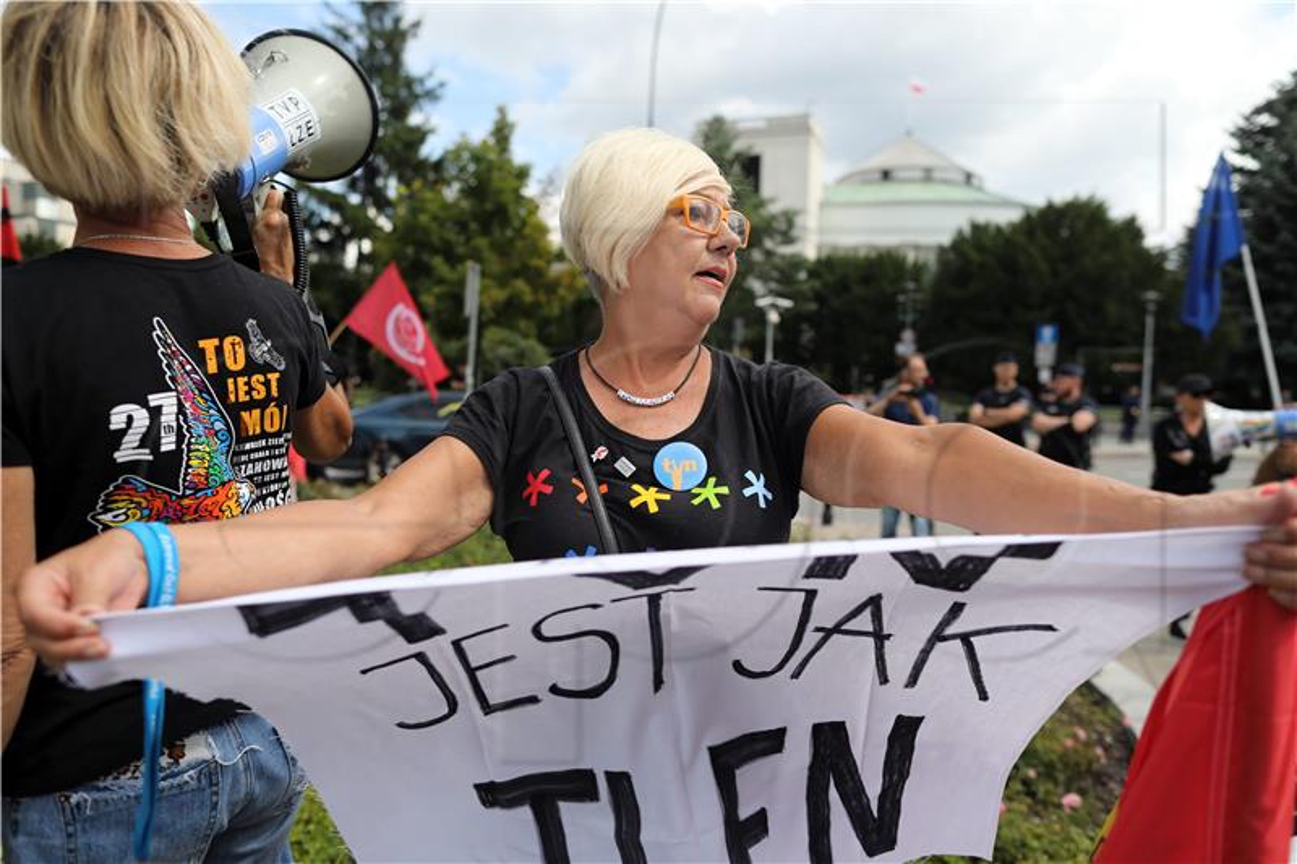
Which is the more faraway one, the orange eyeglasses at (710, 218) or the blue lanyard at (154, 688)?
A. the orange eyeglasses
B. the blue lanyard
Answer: A. the orange eyeglasses
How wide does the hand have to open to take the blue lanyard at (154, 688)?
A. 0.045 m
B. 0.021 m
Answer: B. 0.021 m
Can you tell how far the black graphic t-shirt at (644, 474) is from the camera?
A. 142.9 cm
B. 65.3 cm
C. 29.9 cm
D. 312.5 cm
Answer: A. 142.9 cm
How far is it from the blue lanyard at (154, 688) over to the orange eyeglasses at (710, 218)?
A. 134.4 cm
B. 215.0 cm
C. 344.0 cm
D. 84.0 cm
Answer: D. 84.0 cm
